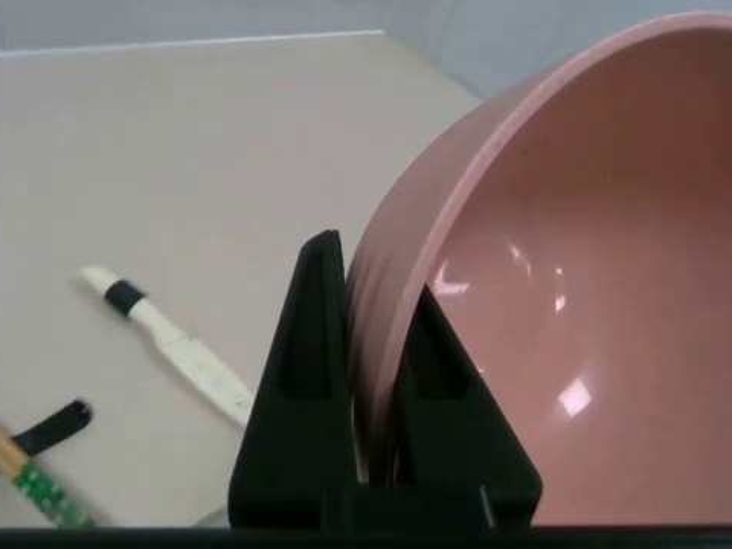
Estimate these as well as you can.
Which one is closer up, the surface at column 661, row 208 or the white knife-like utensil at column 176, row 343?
surface at column 661, row 208
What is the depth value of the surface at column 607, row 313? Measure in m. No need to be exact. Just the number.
0.17
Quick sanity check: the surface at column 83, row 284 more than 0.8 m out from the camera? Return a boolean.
False
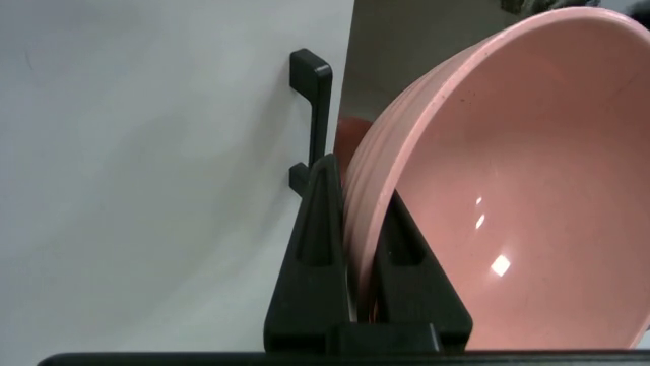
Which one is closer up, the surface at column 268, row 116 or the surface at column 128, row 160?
surface at column 128, row 160
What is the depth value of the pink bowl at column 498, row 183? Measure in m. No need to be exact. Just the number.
0.16
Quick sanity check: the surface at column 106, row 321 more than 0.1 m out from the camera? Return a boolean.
True
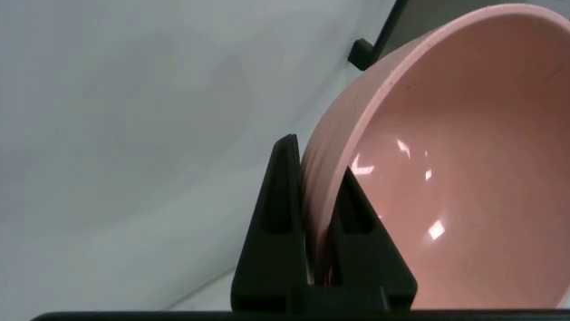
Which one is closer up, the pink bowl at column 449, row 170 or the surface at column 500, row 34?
surface at column 500, row 34
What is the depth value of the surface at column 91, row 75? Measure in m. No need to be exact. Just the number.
0.15
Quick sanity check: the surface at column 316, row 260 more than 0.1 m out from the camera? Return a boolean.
False
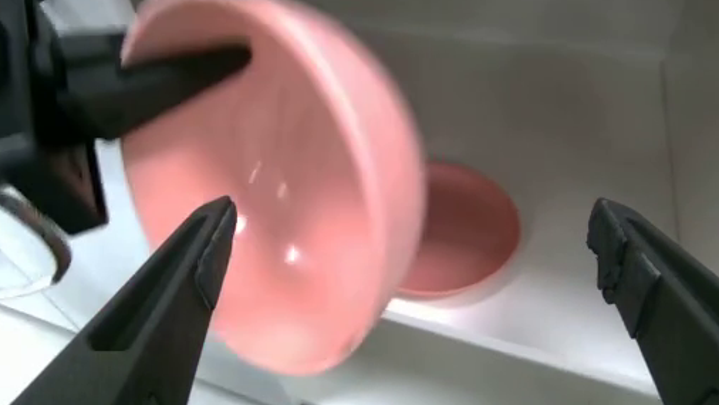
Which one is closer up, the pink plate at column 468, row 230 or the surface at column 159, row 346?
surface at column 159, row 346
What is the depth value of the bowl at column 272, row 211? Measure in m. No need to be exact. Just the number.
0.22
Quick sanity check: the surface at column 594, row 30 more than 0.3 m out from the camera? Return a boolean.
True
